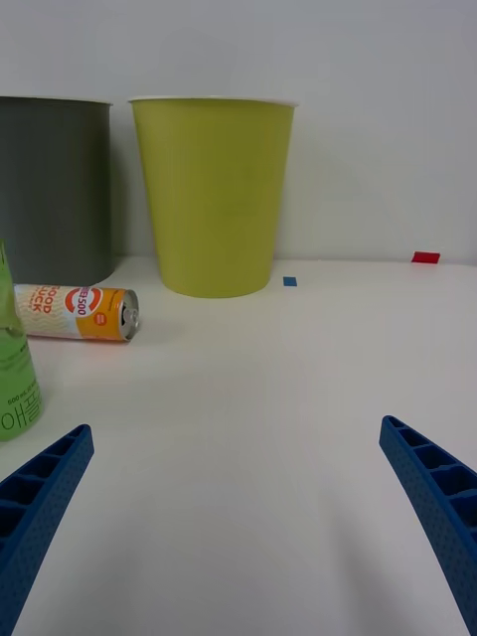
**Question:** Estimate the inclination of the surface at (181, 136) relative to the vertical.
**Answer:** Roughly 6 degrees

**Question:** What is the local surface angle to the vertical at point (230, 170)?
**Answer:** Roughly 6 degrees

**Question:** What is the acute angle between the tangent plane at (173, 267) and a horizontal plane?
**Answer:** Roughly 85 degrees

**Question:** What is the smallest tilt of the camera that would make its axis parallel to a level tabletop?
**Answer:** Roughly 26 degrees

